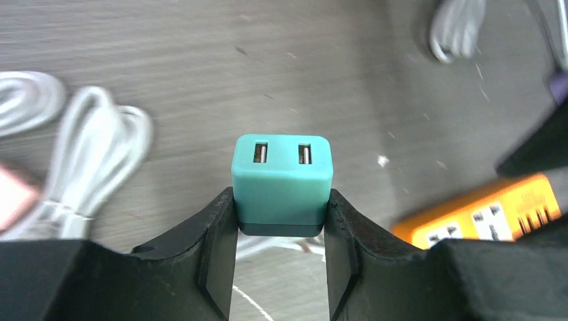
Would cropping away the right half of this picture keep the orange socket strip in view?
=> no
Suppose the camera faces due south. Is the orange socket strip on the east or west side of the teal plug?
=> west
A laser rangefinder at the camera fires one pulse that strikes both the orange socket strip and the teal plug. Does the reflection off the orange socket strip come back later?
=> yes
